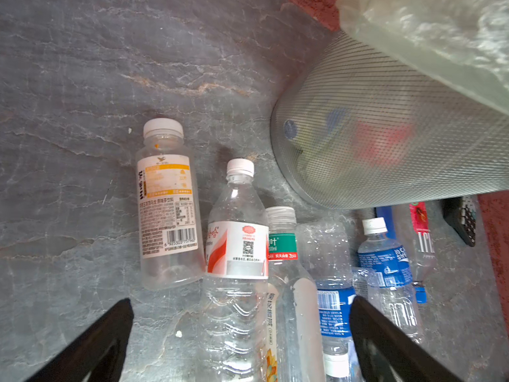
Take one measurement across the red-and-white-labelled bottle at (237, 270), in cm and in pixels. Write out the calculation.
Actual size ~ 6.0 cm
Opposite edges: (206, 269), (268, 271)
Size in pixels = sqrt((268 - 206)**2 + (271 - 269)**2) = 62 px
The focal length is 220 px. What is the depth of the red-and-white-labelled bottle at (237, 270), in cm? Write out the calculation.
Depth = focal length * actual size / size in pixels = 220 * 6.0 / 62 = 21.3 cm
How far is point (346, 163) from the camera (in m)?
0.261
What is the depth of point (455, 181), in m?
0.190
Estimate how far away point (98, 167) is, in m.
0.227
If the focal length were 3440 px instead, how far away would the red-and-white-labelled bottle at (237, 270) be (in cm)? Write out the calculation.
Depth = focal length * actual size / size in pixels = 3440 * 6.0 / 62 = 332.9 cm
